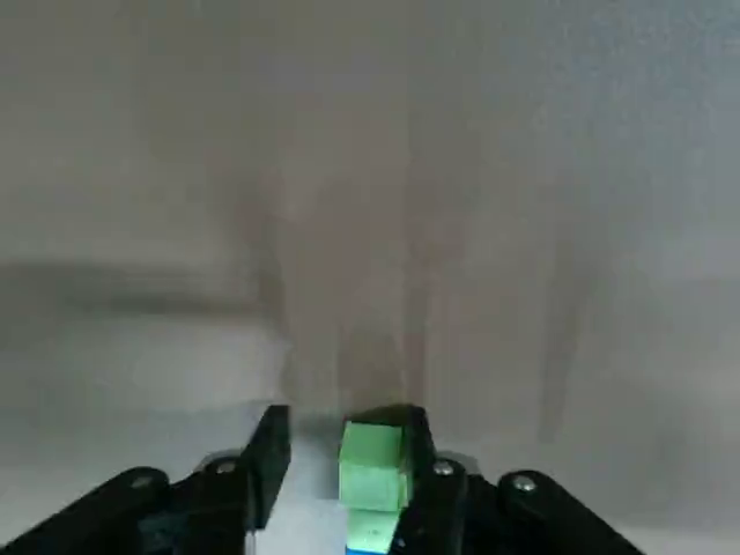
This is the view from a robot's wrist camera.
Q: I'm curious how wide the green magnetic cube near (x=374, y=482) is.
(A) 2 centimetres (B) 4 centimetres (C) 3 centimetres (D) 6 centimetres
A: (A) 2 centimetres
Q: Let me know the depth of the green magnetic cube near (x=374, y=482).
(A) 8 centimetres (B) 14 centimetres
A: (B) 14 centimetres
